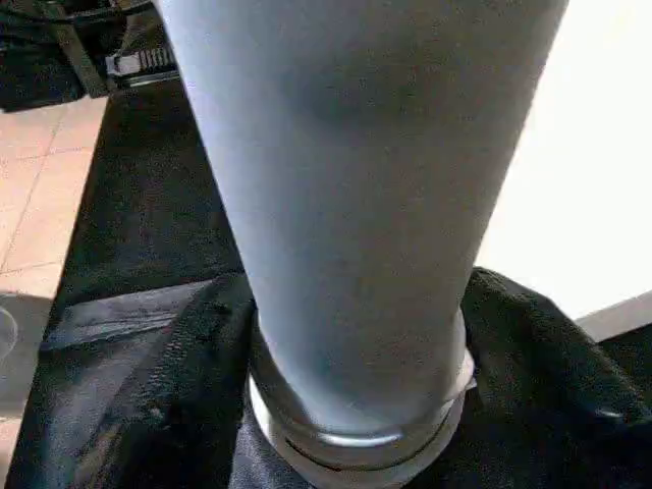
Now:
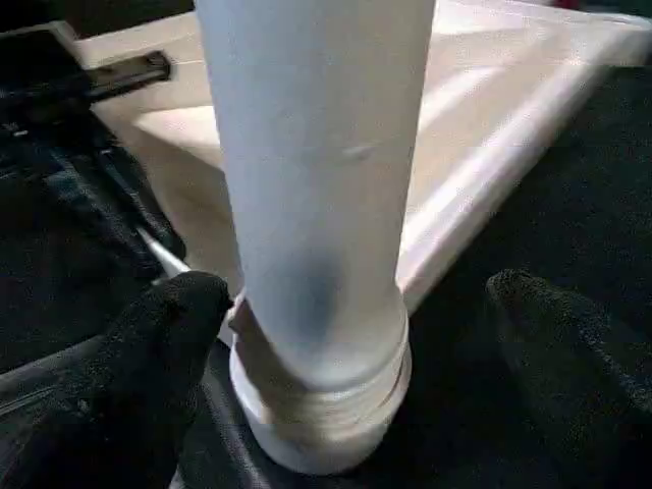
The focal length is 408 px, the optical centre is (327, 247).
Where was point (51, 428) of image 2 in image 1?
on the gripper
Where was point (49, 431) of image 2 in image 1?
on the gripper
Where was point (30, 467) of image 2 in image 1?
on the gripper
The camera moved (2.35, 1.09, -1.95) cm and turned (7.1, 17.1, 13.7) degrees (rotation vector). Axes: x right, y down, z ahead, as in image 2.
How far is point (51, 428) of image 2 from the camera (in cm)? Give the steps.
Same point in image 1: it moves with the camera, so can't triangulate
Depth ≈ 5.2 cm
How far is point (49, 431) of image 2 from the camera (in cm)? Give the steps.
Same point in image 1: it moves with the camera, so can't triangulate
Depth ≈ 5.1 cm
